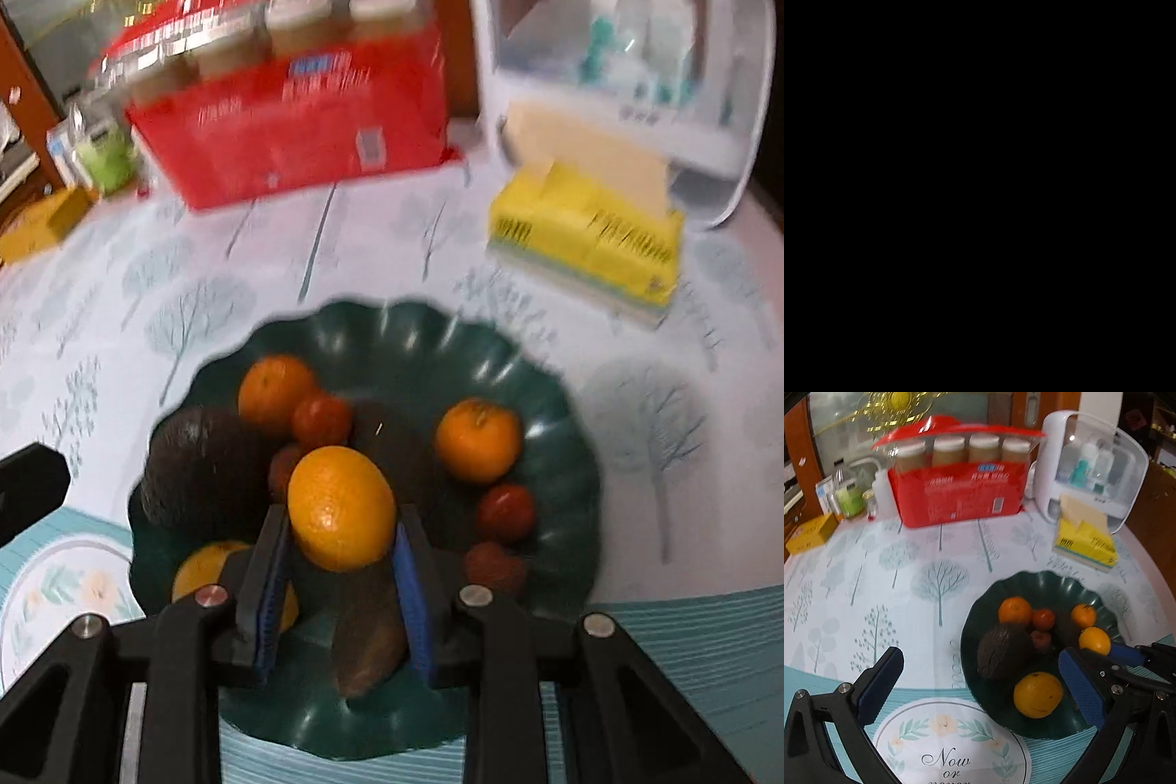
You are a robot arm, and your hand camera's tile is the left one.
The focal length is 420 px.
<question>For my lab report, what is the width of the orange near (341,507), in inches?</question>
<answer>1.1</answer>
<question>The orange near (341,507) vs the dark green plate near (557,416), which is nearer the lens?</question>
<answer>orange</answer>
